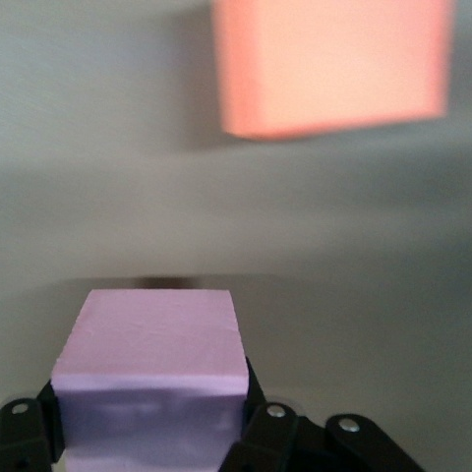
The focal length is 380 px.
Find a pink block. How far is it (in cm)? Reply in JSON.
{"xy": [151, 378], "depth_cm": 11.4}
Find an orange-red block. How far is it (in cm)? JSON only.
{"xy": [309, 66], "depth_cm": 11.6}
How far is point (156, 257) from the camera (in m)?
0.195
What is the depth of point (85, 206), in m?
0.187
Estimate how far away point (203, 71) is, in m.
0.172
